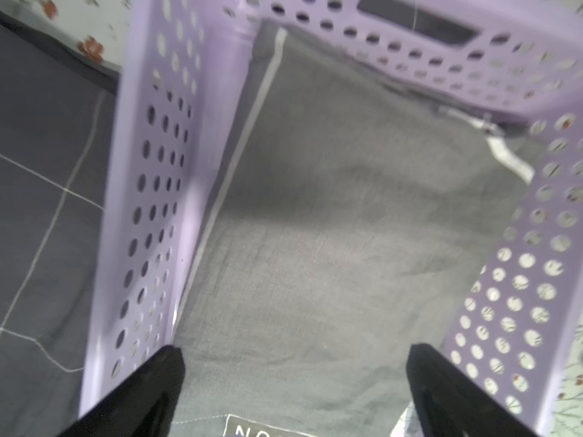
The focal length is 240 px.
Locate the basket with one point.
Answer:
(147,189)

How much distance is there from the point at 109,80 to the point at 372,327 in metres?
0.240

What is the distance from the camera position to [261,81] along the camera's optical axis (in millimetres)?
142

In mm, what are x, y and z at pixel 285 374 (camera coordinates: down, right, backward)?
(108, -4, -180)

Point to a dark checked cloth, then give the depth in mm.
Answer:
(19, 189), 160 mm

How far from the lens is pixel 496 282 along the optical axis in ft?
0.537

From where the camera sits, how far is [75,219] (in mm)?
166

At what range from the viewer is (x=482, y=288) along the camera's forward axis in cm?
16.9

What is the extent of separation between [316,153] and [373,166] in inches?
1.36

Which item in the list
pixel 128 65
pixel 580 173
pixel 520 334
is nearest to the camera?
pixel 128 65

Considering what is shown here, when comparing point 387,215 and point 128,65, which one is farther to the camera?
point 387,215

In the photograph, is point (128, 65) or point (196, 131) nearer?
point (128, 65)

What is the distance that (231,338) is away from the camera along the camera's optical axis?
17.3cm

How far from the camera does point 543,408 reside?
0.481 ft

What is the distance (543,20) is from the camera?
0.107m

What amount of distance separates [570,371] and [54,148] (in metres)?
0.493

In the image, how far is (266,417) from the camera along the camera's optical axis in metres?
0.188

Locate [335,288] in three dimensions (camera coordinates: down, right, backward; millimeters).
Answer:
(43, 29, -162)

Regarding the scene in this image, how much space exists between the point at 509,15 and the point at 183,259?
8.34 inches
